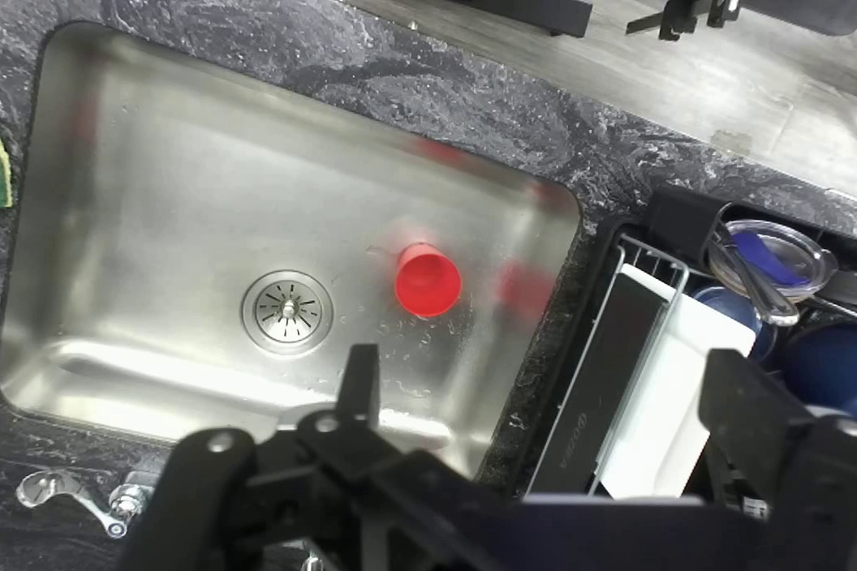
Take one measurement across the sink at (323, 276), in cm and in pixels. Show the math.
Real size ≈ 53.6 cm
Endpoints: (19, 208), (536, 325)
Size in pixels = √((536 - 19)² + (325 - 208)²) = 530 px
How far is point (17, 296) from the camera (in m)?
0.61
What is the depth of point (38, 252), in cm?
62.6
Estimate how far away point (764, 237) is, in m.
0.49
